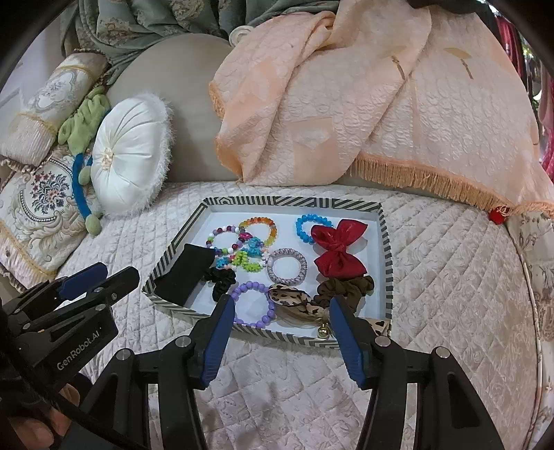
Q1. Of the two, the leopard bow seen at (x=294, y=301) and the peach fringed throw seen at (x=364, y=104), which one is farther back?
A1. the peach fringed throw

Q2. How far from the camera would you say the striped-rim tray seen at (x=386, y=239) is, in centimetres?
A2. 26.2 centimeters

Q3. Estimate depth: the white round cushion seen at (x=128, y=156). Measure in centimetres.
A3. 41.4 centimeters

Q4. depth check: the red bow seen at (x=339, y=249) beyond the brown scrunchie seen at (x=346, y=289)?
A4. yes

